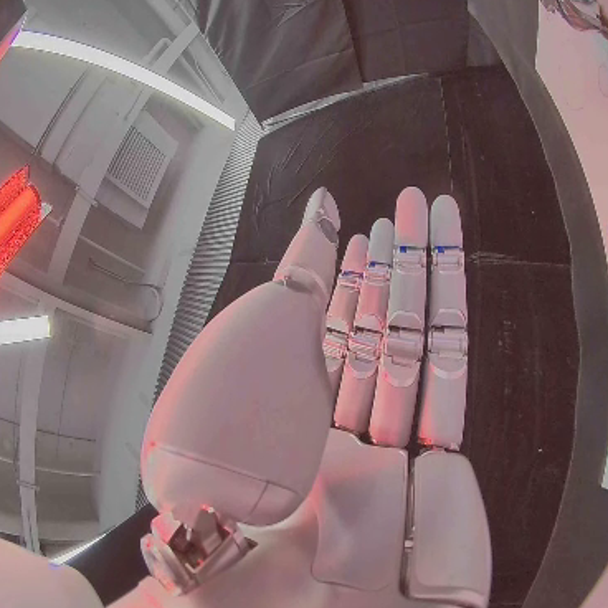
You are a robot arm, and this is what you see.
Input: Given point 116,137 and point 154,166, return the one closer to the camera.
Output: Point 116,137.
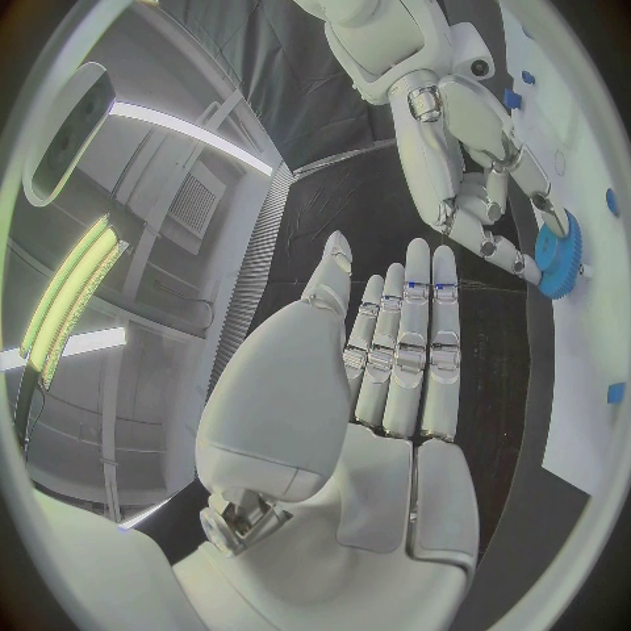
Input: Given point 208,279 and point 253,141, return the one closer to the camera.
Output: Point 208,279.
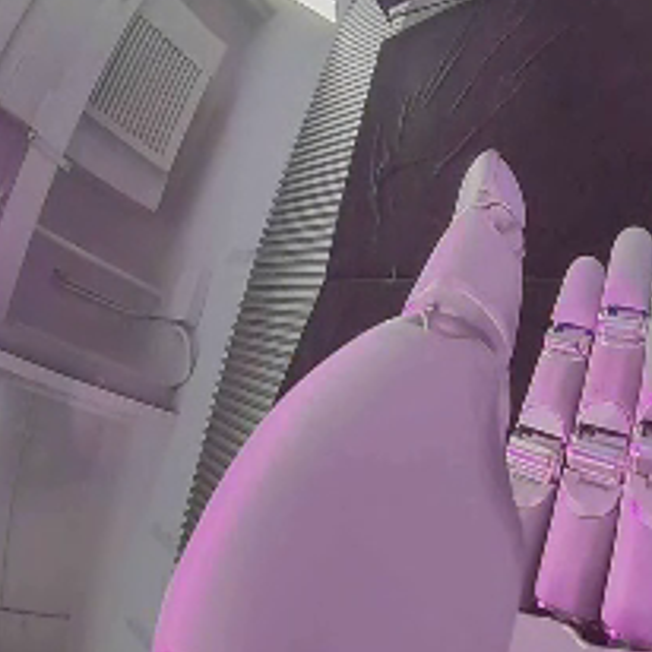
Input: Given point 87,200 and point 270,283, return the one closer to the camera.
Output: Point 270,283.
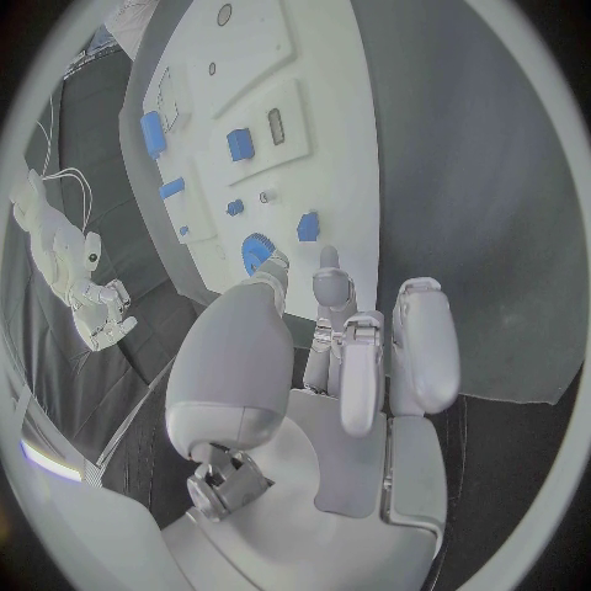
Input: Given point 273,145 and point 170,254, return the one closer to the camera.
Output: Point 273,145.
